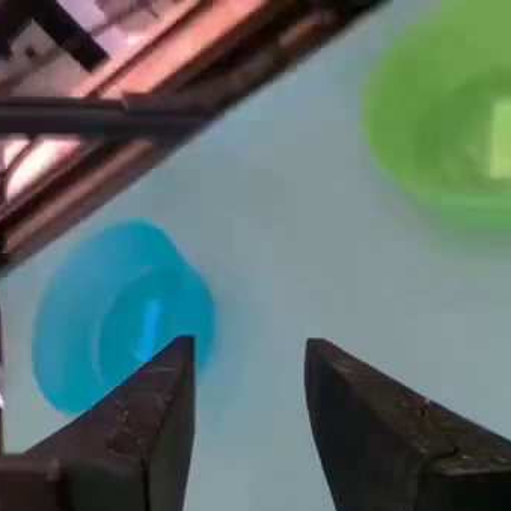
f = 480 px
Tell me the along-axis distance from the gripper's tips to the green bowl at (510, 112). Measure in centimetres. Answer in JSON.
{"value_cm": 16.0}
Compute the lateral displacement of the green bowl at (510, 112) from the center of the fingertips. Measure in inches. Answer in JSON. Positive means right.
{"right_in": 5.7}
